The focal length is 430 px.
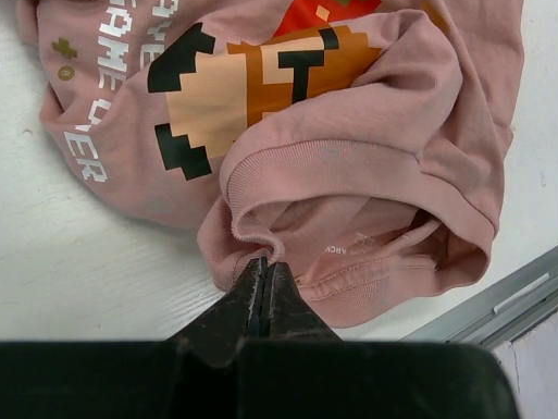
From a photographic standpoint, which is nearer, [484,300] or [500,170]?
[500,170]

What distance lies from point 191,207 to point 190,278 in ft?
0.149

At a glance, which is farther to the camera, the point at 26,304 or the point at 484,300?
the point at 484,300

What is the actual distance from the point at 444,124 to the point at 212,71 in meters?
0.128

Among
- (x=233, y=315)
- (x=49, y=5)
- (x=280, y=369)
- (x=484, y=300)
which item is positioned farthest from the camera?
(x=484, y=300)

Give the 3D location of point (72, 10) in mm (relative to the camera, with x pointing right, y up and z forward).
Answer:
(-86, 83, 181)

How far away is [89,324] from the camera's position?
21.0cm

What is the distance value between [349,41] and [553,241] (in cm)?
27.2

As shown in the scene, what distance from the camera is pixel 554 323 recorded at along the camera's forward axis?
34.2 centimetres

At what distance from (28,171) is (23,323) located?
0.238 ft

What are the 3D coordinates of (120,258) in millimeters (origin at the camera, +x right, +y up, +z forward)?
(-81, -25, 219)

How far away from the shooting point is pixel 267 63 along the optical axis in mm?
191

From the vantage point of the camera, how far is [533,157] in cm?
35.1

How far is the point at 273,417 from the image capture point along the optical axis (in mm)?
30

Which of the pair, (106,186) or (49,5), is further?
(106,186)

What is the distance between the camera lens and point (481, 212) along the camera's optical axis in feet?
0.821

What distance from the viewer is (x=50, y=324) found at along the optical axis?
8.02 inches

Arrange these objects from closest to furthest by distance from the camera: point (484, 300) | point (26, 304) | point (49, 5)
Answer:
1. point (49, 5)
2. point (26, 304)
3. point (484, 300)

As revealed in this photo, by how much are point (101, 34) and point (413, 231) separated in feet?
0.580

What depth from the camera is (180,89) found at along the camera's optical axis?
0.187m

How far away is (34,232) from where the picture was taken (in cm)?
20.5

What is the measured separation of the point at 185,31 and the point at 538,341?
0.342 meters

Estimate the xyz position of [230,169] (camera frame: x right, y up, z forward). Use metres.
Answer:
(-0.019, 0.015, 0.165)
